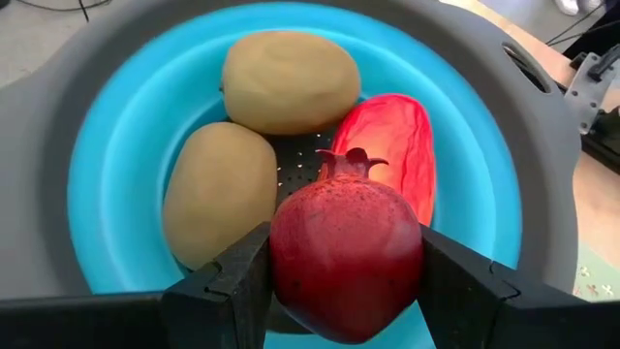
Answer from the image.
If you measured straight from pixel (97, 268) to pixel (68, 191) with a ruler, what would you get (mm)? approx. 28 mm
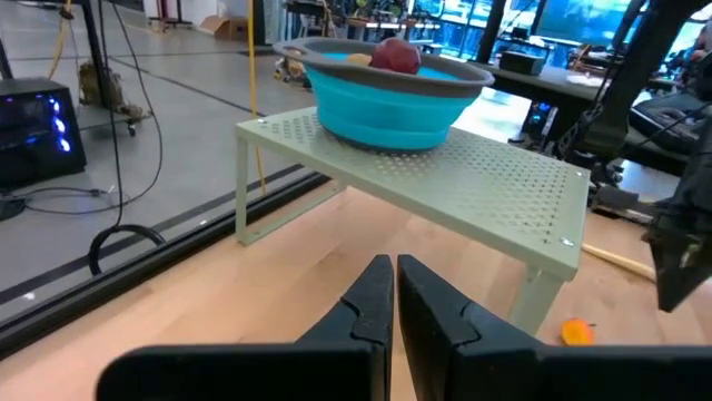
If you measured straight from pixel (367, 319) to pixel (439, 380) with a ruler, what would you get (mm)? approx. 18 mm
